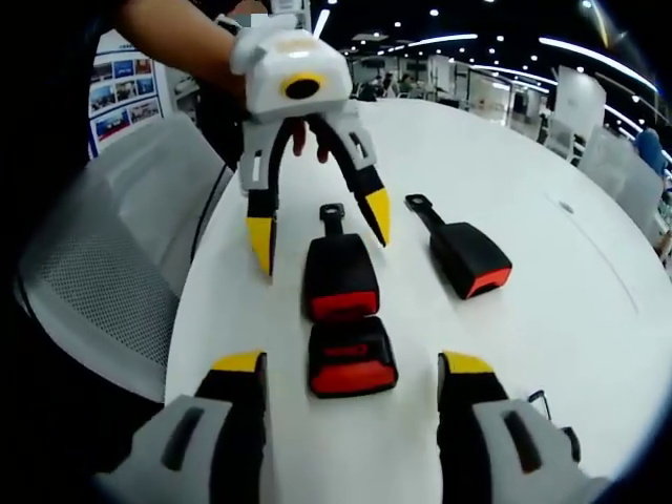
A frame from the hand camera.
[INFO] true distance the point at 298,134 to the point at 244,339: 19 cm
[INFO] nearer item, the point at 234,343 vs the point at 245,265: the point at 234,343
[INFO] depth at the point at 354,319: 14 cm
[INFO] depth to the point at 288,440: 10 cm
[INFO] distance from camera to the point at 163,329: 17 cm
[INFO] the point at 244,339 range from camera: 15 cm
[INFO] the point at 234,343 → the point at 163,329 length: 12 cm
